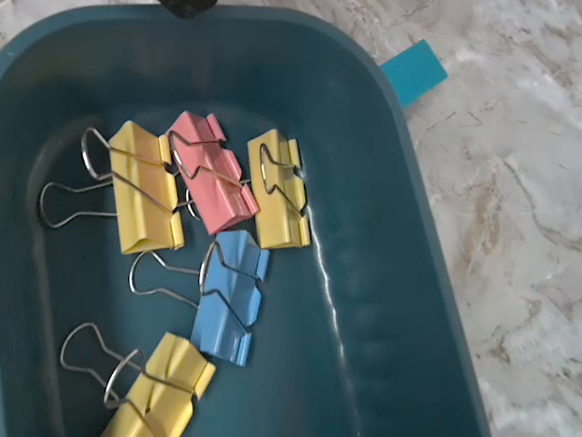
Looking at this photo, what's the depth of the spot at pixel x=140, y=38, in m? It's about 0.172 metres away.
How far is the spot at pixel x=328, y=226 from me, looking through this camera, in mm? Roughly 243 millimetres from the viewpoint.
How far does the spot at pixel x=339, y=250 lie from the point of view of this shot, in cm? Estimated at 23.8 centimetres.
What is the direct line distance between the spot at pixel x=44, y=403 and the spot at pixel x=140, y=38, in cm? Around 13.7 centimetres.
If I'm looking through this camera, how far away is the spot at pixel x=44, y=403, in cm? 17.0 centimetres, roughly.
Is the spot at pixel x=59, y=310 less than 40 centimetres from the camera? Yes.
